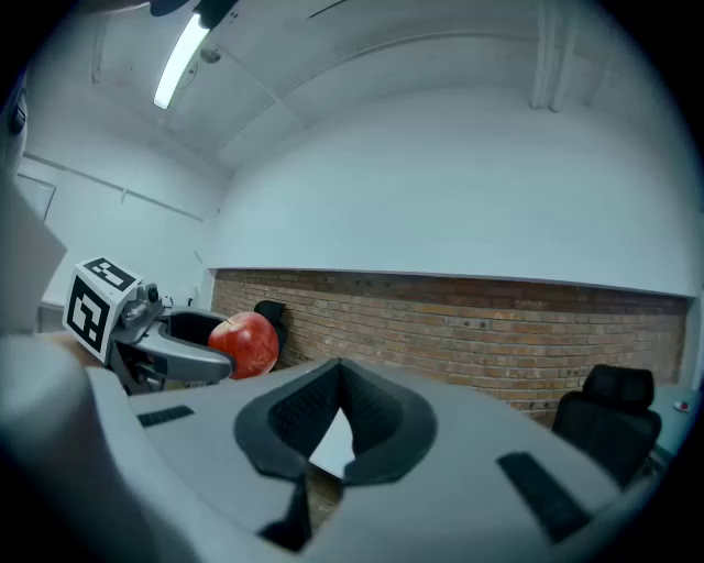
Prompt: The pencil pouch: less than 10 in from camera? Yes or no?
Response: I can't spot any pencil pouch.

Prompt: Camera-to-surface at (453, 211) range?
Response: ~27.9 in.

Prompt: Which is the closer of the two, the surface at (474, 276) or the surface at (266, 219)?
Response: The surface at (474, 276).

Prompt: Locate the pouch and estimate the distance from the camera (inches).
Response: I can't see the pouch here.

